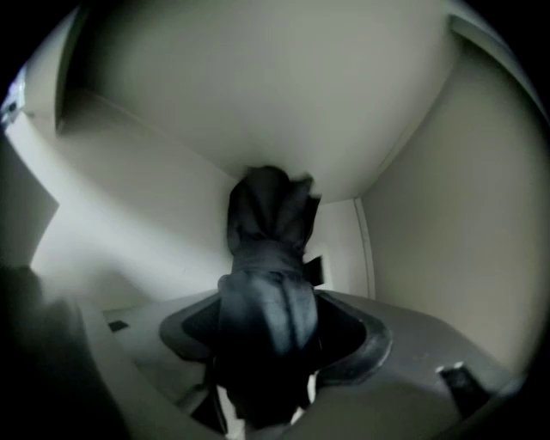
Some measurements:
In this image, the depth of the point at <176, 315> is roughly 5.1 centimetres.
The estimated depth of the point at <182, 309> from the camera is 5.7 centimetres.
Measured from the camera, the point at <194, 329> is 5.3 centimetres away.
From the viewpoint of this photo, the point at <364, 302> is 6.6 centimetres away.
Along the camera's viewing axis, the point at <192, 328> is 5.2 centimetres out.
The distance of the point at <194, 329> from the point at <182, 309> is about 1.3 centimetres.
